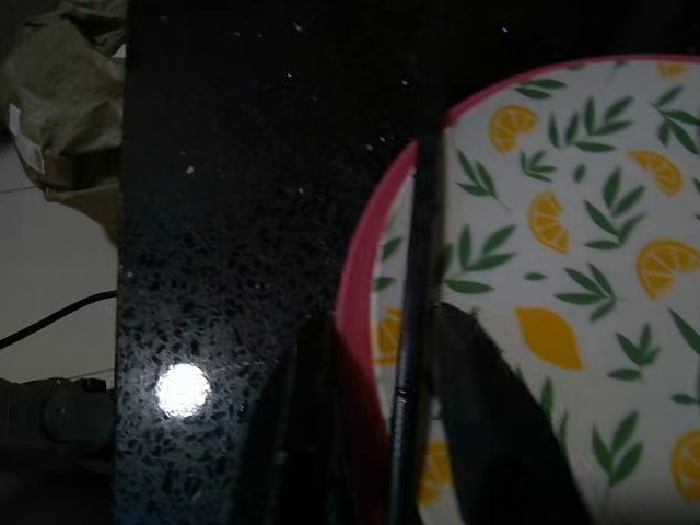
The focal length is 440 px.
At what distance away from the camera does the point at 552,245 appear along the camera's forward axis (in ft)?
0.460

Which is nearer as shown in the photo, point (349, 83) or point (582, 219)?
point (582, 219)

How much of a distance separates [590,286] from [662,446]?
45mm

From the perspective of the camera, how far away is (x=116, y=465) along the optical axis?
0.136 metres

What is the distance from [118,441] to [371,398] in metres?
0.086

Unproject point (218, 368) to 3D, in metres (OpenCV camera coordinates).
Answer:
(-0.044, 0.038, 0.149)

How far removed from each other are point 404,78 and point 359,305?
0.134m

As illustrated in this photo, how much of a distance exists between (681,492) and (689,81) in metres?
0.137

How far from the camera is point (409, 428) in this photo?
10.7 cm

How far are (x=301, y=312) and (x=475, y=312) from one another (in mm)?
60

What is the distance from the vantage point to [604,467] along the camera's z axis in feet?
0.364

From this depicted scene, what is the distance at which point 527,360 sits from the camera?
0.123 metres

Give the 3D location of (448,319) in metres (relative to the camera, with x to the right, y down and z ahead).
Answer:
(0.023, 0.015, 0.102)

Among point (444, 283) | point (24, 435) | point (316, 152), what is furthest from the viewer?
point (24, 435)

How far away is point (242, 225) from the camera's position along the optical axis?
17.7 cm

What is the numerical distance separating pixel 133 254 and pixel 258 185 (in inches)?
2.22

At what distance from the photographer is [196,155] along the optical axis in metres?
0.198

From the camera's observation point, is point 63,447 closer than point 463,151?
No

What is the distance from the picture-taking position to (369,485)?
9.9 centimetres

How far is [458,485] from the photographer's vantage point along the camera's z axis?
3.22 inches

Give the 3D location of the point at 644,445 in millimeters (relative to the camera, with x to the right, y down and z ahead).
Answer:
(76, 49, 113)

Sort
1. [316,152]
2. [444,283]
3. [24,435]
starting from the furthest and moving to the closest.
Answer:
[24,435], [316,152], [444,283]
